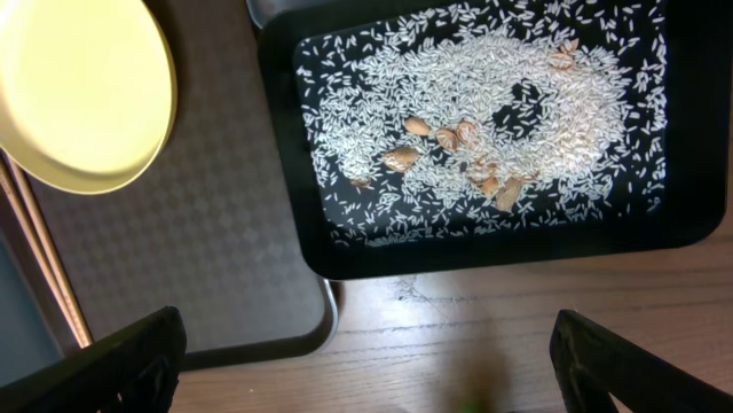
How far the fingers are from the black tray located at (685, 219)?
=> Around 271 mm.
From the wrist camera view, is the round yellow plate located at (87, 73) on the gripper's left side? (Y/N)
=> Y.
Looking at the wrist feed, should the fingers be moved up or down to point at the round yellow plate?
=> Up.
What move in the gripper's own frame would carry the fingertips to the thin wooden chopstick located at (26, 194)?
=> 317 mm left, then 64 mm down, then 244 mm forward.
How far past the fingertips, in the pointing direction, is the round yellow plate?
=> Around 250 mm.
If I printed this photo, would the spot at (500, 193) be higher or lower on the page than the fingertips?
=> Higher.
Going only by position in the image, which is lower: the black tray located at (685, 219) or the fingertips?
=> The fingertips.
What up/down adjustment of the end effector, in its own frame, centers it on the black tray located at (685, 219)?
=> 42 mm down.
